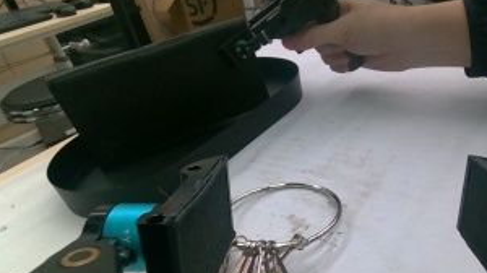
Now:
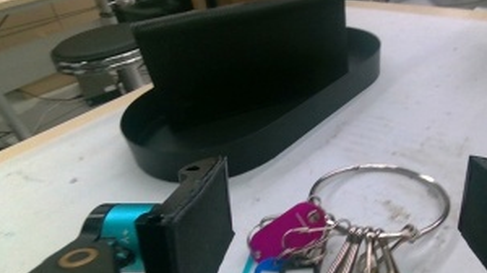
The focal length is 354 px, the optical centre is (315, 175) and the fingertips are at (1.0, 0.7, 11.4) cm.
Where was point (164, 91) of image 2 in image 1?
[90, 136]
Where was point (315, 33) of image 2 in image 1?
[228, 65]
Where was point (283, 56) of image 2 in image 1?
[201, 89]
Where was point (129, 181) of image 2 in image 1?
[59, 223]
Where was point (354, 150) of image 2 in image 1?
[269, 171]
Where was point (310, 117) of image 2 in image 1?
[233, 144]
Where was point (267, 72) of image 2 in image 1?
[188, 105]
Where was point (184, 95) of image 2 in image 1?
[110, 136]
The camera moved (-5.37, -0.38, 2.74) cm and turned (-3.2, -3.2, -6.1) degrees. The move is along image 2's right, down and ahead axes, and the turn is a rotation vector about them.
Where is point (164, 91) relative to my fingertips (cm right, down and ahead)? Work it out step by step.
Match in image 1: (90, 136)
Lens distortion: small
Corrected for the turn = (90, 136) rotated by (3.2, 3.2, 6.1) degrees = (121, 95)
Disparity in x = 121 − 164 = -43 px
Pixels from centre = 121 − 315 = -194 px
Depth = (focal length × move right − pixels from centre × move ahead) ÷ disparity = (354 × (-5.37) − (-194) × 2.74) ÷ (-43) = (-1900.98 − (-531.56)) ÷ (-43) = -1369.42 ÷ (-43) = 31.8 cm
Right of the camera = (x − centre x) × depth ÷ focal length = (164 − 315) × 31.8 ÷ 354 = -13.6 cm
Down from the camera = (y − centre y) × depth ÷ focal length = (91 − 175) × 31.8 ÷ 354 = -7.5 cm
Offset = (right, down, depth) − fingertips = (-13.6, -7.5, 31.8) − (1.0, 0.7, 11.4) = (-14.6, -8.2, 20.4) cm
Is that point where the fingertips would close? no
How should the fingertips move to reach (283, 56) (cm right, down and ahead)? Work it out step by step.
Match in image 1: (201, 89)
Lens distortion: small
Corrected for the turn = (201, 89) rotated by (3.2, 3.2, 6.1) degrees = (232, 59)
Disparity in x = 232 − 283 = -51 px
Pixels from centre = 232 − 315 = -83 px
Depth = (focal length × move right − pixels from centre × move ahead) ÷ disparity = (354 × (-5.37) − (-83) × 2.74) ÷ (-51) = (-1900.98 − (-227.42)) ÷ (-51) = -1673.56 ÷ (-51) = 32.8 cm
Right of the camera = (x − centre x) × depth ÷ focal length = (283 − 315) × 32.8 ÷ 354 = -3.0 cm
Down from the camera = (y − centre y) × depth ÷ focal length = (56 − 175) × 32.8 ÷ 354 = -11.0 cm
Offset = (right, down, depth) − fingertips = (-3.0, -11.0, 32.8) − (1.0, 0.7, 11.4) = (-4.0, -11.7, 21.4) cm
Is that point where the fingertips would close? no
